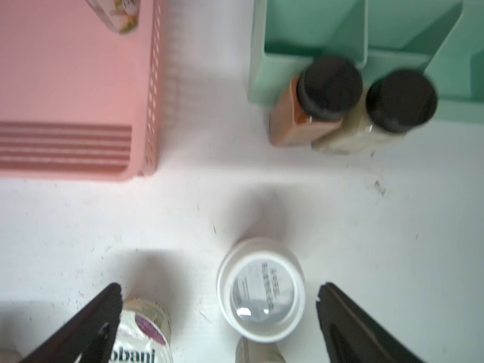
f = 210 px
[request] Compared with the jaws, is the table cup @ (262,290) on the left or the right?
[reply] right
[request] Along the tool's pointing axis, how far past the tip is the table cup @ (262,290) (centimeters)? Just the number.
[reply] 5.0
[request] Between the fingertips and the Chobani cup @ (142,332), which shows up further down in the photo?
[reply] the Chobani cup @ (142,332)
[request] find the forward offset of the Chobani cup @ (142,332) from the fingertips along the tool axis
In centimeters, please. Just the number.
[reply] 4.2
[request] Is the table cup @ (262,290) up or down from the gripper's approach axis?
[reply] down
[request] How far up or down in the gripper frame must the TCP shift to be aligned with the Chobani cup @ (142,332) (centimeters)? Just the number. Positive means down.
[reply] 10.6
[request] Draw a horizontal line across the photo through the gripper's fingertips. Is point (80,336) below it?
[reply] yes
